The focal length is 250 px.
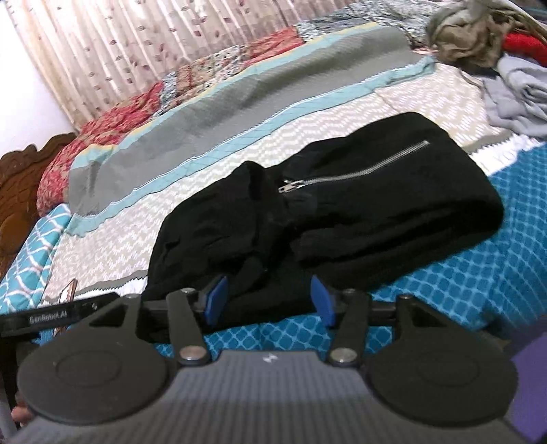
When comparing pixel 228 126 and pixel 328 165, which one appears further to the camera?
pixel 228 126

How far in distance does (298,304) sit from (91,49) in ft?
5.878

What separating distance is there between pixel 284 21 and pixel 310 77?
0.878 meters

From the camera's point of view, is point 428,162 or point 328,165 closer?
point 428,162

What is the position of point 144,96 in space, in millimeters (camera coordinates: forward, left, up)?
(1108, 650, 653)

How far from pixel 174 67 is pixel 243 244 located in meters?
1.424

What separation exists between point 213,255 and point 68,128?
1805mm

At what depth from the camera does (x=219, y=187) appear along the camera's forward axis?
33.1 cm

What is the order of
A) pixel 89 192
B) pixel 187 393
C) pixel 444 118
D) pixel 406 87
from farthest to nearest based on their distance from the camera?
pixel 89 192
pixel 406 87
pixel 444 118
pixel 187 393

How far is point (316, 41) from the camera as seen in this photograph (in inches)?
25.73

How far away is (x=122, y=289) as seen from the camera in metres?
0.378

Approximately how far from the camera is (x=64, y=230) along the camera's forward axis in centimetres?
76.1

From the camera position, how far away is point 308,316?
0.205 metres

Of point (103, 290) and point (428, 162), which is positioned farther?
point (103, 290)

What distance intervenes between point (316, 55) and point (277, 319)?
692 millimetres

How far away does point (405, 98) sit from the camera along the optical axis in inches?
14.87

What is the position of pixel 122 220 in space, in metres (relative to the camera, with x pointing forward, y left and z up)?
(0.597, 0.385, 0.001)

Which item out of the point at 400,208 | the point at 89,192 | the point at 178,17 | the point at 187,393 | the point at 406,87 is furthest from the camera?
the point at 178,17

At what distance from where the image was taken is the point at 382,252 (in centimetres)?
19.6

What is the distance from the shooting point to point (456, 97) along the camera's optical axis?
1.007 feet

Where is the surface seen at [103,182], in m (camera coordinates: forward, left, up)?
(0.827, 0.633, 0.148)

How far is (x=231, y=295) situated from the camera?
0.231 metres

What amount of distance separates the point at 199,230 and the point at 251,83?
21.56 inches
